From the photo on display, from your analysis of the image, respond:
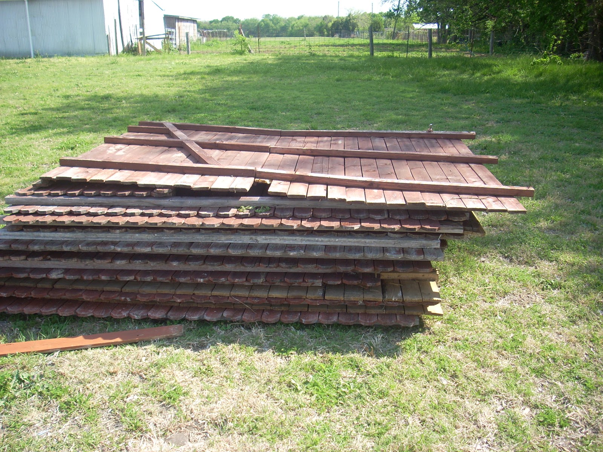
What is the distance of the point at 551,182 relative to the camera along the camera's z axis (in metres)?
6.30

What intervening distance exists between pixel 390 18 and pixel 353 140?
20272mm

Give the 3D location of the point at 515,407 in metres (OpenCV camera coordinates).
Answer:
(1.44, 1.23, 2.96)

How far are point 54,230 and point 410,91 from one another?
10.4 metres

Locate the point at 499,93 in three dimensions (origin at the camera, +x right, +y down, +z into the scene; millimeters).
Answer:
(5103, -3429, 11344)

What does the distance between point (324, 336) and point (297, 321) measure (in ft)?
0.87

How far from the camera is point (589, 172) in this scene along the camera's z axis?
660 cm

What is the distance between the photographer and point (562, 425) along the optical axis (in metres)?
2.83

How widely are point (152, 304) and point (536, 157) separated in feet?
20.9

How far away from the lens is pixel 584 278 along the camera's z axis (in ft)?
14.0

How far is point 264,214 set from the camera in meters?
3.48

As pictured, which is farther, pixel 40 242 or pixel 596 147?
pixel 596 147

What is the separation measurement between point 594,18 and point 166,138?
12.9 m

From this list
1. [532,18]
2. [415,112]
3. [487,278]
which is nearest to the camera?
[487,278]

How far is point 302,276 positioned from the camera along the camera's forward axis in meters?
3.65

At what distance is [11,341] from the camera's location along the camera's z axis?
368cm

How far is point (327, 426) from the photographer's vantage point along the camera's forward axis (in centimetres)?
283

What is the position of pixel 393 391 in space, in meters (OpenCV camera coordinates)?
(0.65, 1.16, 3.08)

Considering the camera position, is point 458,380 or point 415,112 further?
point 415,112

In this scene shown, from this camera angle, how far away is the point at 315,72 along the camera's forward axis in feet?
49.9

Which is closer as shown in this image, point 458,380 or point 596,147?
point 458,380

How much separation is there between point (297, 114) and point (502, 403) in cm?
783

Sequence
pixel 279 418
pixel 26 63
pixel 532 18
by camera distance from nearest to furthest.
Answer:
pixel 279 418
pixel 532 18
pixel 26 63
